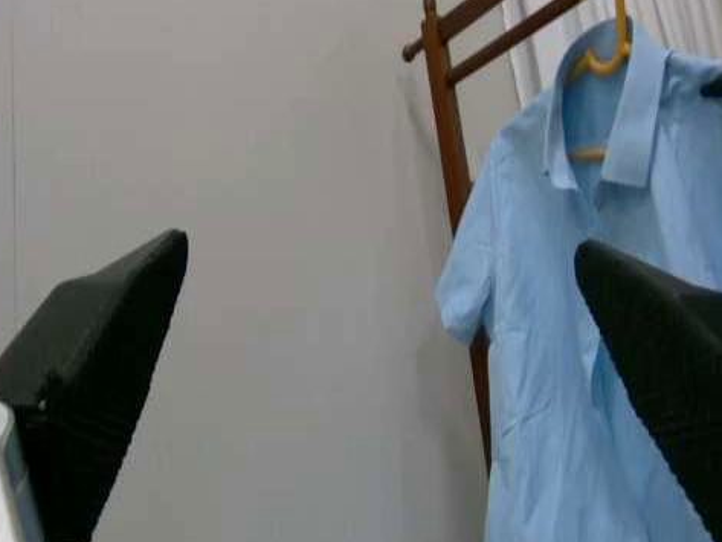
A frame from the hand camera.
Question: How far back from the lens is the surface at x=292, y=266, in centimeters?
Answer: Approximately 79.7 centimeters.

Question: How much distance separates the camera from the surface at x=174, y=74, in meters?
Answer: Close to 0.713 meters.

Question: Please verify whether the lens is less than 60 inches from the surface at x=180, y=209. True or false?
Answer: true

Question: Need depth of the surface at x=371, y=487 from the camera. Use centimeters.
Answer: Estimated at 83.0 centimeters.

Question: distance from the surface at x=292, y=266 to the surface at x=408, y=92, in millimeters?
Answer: About 415 millimeters.

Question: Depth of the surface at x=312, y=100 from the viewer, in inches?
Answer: The surface at x=312, y=100 sits about 34.2 inches away.

